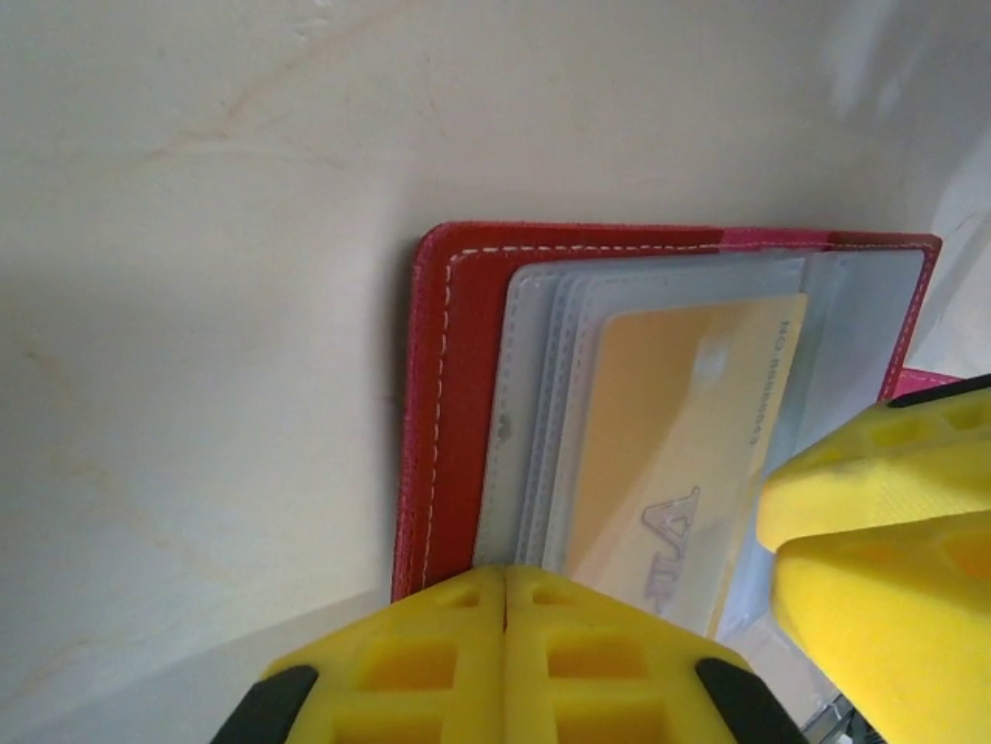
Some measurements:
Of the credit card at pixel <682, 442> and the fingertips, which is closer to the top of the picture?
The credit card at pixel <682, 442> is nearer the top of the picture than the fingertips.
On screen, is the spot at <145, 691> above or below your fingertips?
The spot at <145, 691> appears below the fingertips in the photo.
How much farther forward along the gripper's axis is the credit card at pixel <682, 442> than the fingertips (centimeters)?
Around 1.9 cm to go.
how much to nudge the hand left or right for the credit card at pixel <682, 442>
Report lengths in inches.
Estimate: 1.2 in to the right.
